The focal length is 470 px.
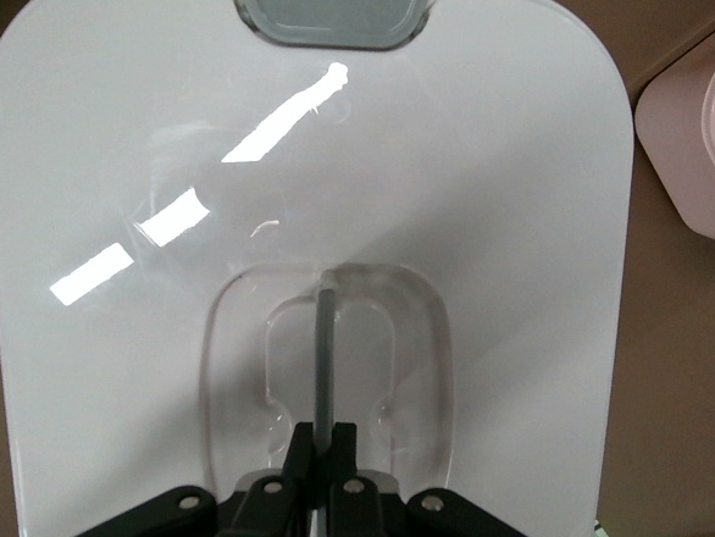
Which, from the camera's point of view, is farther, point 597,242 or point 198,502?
point 597,242

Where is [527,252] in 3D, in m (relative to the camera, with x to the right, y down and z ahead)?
(0.065, -0.006, 0.180)

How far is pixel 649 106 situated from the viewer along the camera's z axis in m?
0.461

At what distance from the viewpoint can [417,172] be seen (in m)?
0.174

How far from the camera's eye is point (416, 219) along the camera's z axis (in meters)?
0.177

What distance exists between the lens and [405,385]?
0.192 metres

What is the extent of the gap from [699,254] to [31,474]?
646mm

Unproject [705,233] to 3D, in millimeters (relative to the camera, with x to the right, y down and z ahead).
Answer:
(363, -36, 491)

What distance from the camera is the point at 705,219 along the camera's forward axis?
0.464 m

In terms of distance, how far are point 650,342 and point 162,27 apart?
0.618m

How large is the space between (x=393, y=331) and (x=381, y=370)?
0.67 inches

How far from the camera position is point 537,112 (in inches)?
6.77

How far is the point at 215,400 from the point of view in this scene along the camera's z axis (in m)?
0.183

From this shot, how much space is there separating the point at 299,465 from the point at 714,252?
0.605 metres

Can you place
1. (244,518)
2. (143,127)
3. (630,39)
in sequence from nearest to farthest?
(244,518), (143,127), (630,39)

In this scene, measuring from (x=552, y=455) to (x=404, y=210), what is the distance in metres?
0.117

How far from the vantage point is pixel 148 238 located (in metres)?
0.168

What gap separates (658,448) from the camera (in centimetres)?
62.0

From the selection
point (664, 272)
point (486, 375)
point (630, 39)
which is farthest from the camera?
point (664, 272)

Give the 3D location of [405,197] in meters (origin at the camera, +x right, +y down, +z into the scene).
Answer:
(0.018, -0.026, 0.175)

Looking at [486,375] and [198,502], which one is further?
[486,375]

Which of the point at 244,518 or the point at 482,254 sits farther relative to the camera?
the point at 482,254

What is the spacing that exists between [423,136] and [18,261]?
0.146 metres
